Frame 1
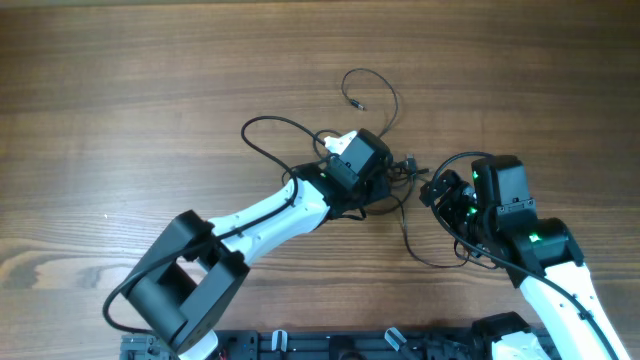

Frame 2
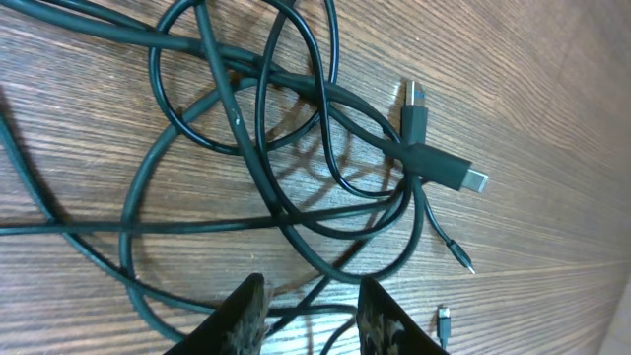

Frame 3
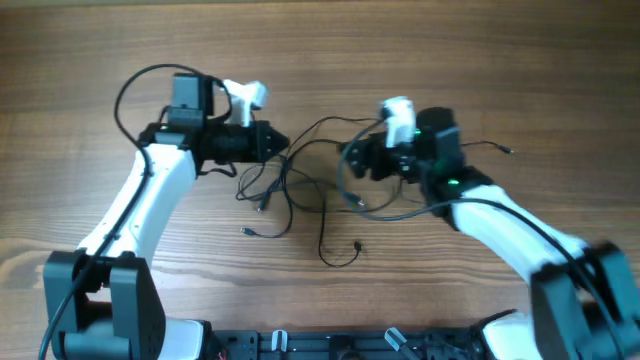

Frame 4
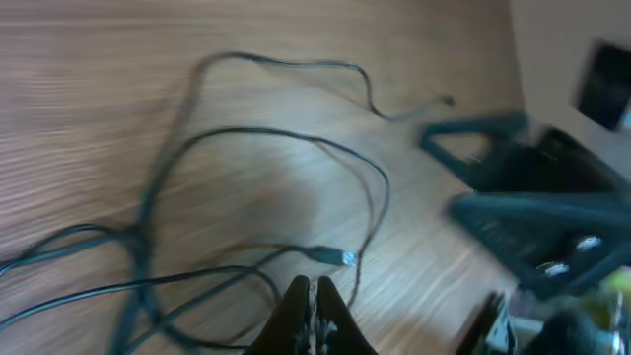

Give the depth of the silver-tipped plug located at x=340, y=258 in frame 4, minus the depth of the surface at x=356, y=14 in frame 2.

6.5 in

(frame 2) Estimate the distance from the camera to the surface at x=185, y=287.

approximately 5.2 in

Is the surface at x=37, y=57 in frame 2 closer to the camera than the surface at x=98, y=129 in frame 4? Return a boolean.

true

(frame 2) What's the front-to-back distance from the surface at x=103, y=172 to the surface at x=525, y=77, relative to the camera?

approximately 4.7 in

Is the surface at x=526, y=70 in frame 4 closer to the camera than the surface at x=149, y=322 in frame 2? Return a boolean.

false

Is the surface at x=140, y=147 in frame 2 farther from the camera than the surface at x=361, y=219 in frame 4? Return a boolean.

false

